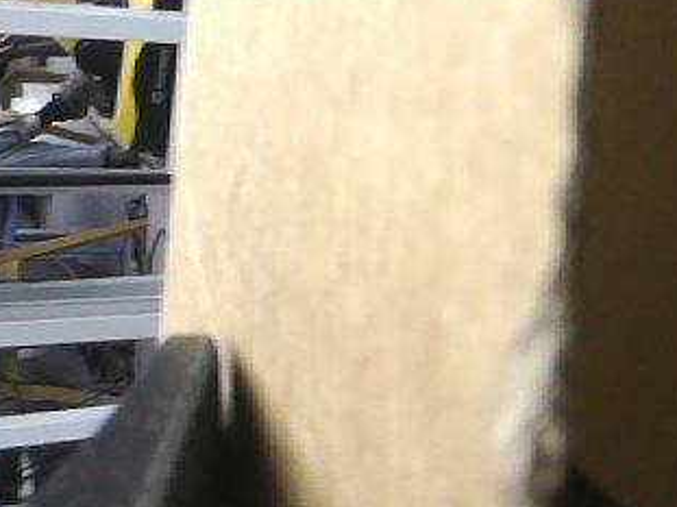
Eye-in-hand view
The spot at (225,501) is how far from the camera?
4.4 inches
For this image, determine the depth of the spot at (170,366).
4.2 inches
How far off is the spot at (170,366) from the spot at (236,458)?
0.4 inches
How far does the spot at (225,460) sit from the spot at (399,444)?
1.4 inches
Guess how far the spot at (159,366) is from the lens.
4.2 inches
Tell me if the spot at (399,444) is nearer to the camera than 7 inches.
yes
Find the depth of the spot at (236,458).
4.3 inches
